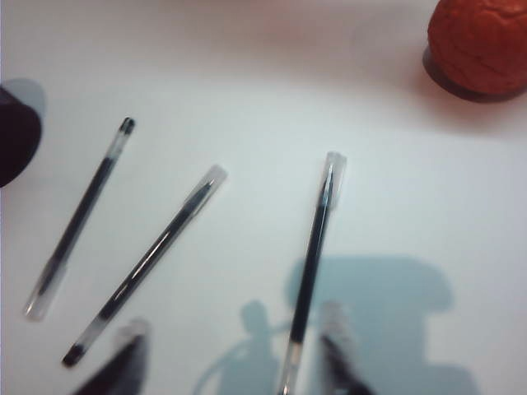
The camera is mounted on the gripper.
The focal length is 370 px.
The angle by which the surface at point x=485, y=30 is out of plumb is 33°.
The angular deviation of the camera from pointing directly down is 27°.
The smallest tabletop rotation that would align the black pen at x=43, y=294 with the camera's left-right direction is 71°.
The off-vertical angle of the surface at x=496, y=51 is 13°.
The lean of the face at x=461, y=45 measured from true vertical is 10°.
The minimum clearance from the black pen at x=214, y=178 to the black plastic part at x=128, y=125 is 0.079 m.
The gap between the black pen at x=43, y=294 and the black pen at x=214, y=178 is 0.034 m.
